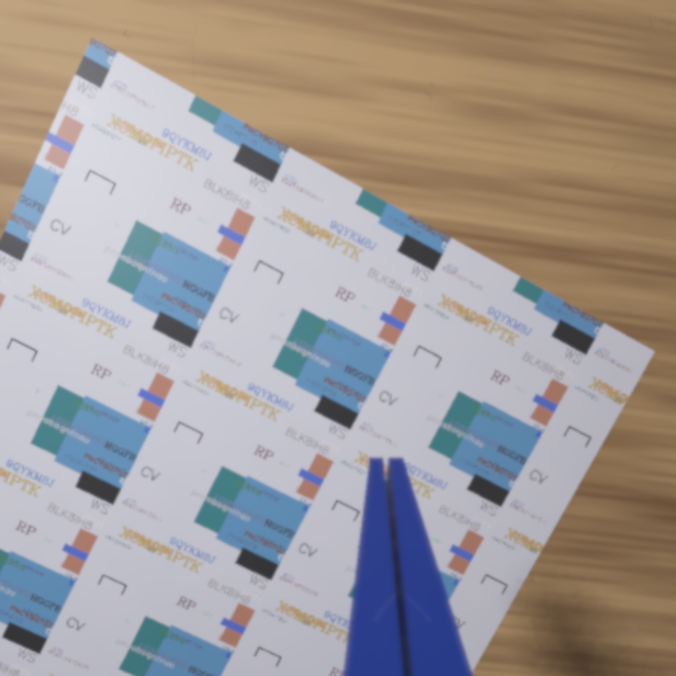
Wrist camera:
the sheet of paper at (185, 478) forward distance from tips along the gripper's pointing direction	0.05 m
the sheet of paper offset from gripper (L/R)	Left: 0.06 m
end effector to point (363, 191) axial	0.11 m
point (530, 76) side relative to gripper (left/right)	Right
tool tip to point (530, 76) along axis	0.13 m
